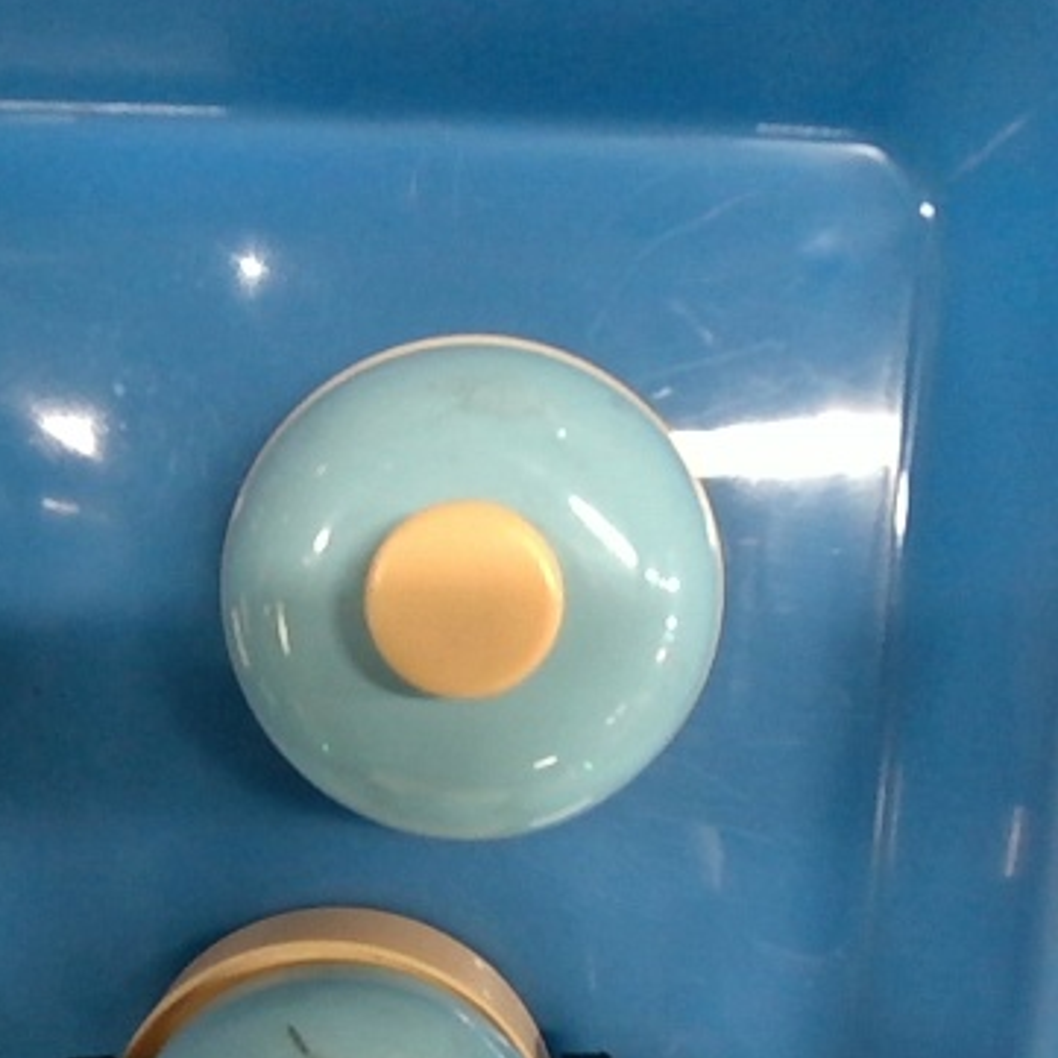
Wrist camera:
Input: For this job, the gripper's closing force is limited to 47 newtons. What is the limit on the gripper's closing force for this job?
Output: 47 newtons
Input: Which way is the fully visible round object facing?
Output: Its knob side is facing the camera.
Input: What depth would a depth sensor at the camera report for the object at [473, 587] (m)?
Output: 0.113 meters
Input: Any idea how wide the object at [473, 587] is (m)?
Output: 0.057 meters
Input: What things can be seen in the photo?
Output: A blue tray, a teal dome with a yellow-orange knob, and part of a teal round object with a cream rim
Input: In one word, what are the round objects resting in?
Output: Tray
